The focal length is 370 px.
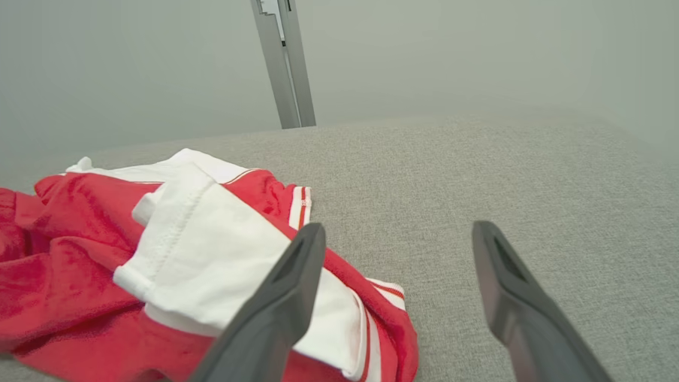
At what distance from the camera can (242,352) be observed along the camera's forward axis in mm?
70

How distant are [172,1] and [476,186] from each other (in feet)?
1.749

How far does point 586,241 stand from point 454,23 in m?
0.469

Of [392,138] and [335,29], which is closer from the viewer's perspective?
[392,138]

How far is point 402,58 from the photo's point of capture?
627 millimetres

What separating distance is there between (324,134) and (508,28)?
404 mm

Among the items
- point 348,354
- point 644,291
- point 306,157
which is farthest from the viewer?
point 306,157

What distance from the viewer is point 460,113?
0.450 metres

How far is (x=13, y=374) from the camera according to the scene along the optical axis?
22.0 centimetres

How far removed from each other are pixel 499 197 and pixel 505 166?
55 millimetres

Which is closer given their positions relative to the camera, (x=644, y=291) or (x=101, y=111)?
(x=644, y=291)

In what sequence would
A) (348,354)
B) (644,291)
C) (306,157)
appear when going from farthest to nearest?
(306,157)
(644,291)
(348,354)

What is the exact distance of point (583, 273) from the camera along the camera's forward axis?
224 millimetres

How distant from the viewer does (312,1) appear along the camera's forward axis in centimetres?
58.2

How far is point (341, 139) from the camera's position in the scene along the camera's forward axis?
417mm

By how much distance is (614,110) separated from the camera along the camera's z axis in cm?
69.1

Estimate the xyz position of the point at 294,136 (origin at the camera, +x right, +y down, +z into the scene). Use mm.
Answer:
(-52, -62, 435)

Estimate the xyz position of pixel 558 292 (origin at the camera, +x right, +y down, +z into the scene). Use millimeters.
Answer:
(136, 63, 214)

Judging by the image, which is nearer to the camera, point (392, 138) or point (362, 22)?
point (392, 138)

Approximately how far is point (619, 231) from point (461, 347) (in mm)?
162

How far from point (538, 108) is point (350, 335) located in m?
0.406

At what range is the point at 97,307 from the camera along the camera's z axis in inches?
8.47

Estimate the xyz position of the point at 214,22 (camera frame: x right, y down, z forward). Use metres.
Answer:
(-0.191, -0.258, 0.599)
